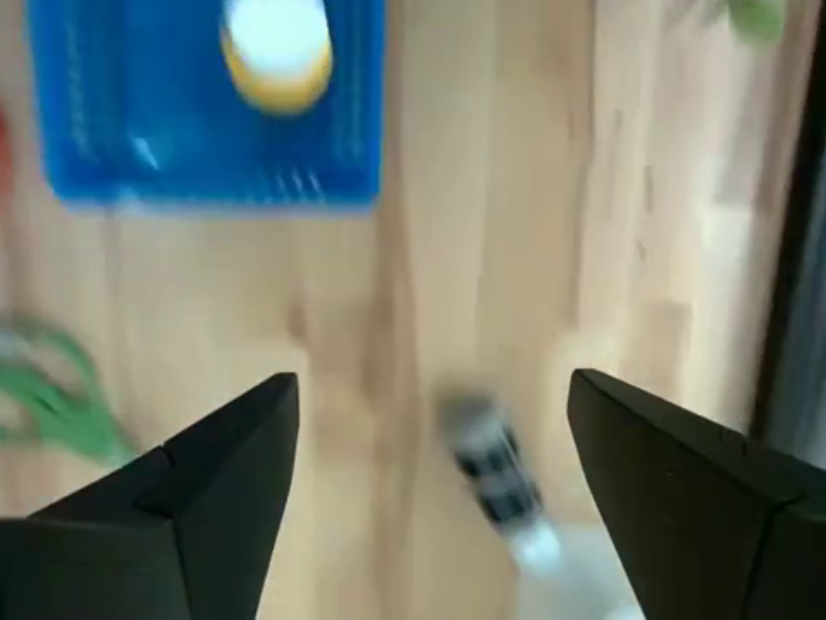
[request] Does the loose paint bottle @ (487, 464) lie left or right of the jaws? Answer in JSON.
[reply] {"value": "right"}
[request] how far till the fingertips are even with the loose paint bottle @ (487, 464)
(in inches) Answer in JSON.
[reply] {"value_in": 5.5}
